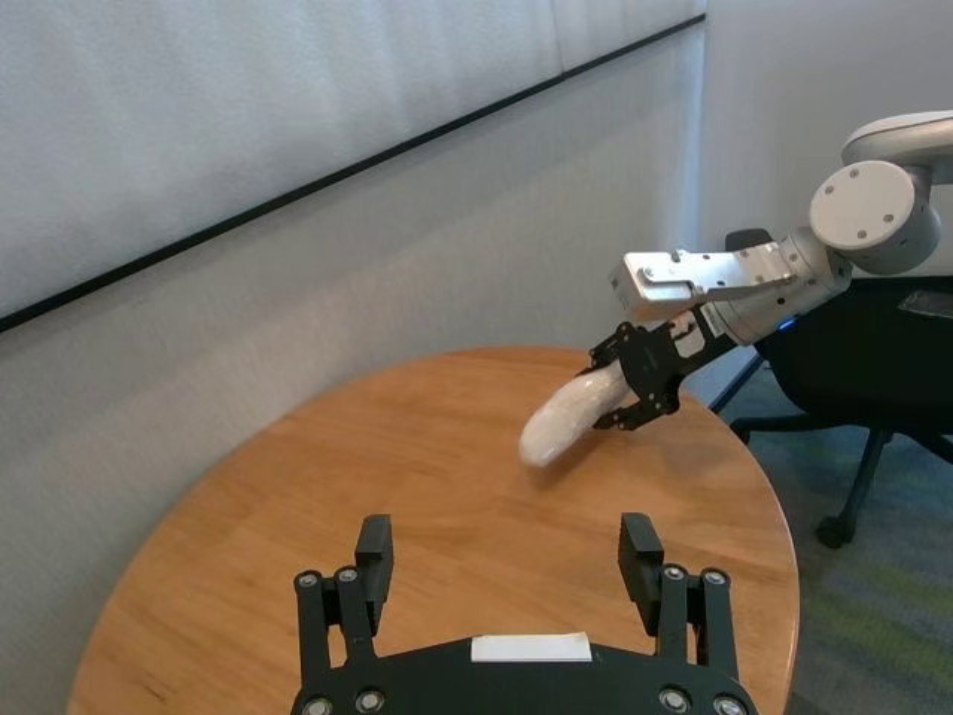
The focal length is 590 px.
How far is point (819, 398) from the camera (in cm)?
102.7
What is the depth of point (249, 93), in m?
0.595
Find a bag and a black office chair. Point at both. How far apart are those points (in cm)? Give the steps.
Bag: pixel (574, 422), depth ≈ 51.2 cm
Black office chair: pixel (864, 388), depth ≈ 98.5 cm
Gap across the image ≈ 58.0 cm
Depth gap = 98.5 - 51.2 = 47.3 cm
Total distance = sqrt(gap across the image^2 + depth gap^2) = sqrt(58.0^2 + 47.3^2) = 74.8 cm
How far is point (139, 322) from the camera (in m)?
0.597
